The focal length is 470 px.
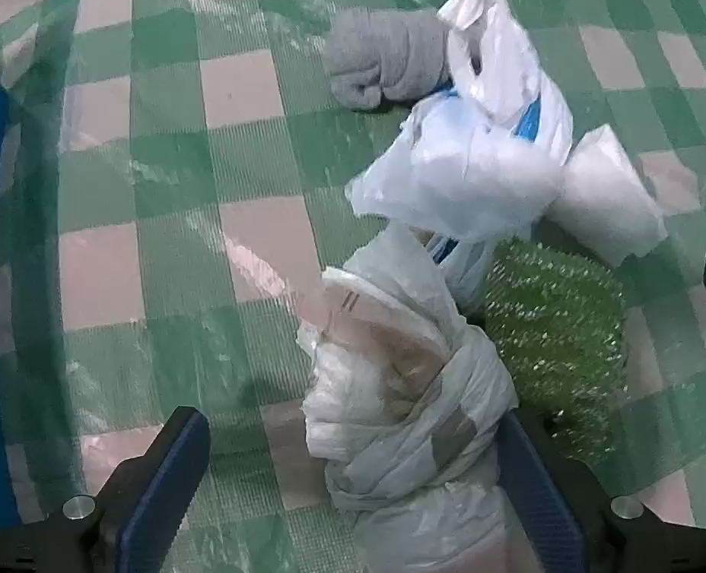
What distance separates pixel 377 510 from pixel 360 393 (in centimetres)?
3.2

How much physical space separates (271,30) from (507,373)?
0.162 meters

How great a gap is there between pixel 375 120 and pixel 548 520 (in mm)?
148

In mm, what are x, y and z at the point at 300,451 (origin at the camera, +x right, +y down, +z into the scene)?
(-16, 52, 140)

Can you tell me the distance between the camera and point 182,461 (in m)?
0.093

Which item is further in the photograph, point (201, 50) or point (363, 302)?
point (201, 50)

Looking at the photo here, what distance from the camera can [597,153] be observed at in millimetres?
149

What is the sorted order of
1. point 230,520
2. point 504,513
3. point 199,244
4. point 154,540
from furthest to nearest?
point 199,244 > point 230,520 > point 504,513 > point 154,540

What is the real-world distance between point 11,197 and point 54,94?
0.158 feet

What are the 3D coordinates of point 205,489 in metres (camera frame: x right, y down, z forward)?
(-0.046, 0.063, 0.131)

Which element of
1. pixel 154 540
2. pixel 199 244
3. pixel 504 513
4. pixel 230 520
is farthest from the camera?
pixel 199 244

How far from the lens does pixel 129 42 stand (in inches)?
6.57

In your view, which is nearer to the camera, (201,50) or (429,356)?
(429,356)

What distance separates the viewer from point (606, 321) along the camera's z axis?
0.418ft

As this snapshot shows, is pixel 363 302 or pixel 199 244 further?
pixel 199 244

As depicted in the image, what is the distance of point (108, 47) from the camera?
16.5 centimetres

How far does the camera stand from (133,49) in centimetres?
16.6

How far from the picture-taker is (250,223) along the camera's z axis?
0.157 metres

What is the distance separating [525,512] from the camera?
89mm

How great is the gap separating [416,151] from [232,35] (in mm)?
102

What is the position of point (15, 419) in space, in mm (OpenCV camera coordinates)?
(-123, 48, 133)

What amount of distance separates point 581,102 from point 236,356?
0.588ft

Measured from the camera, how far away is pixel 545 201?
0.141 meters
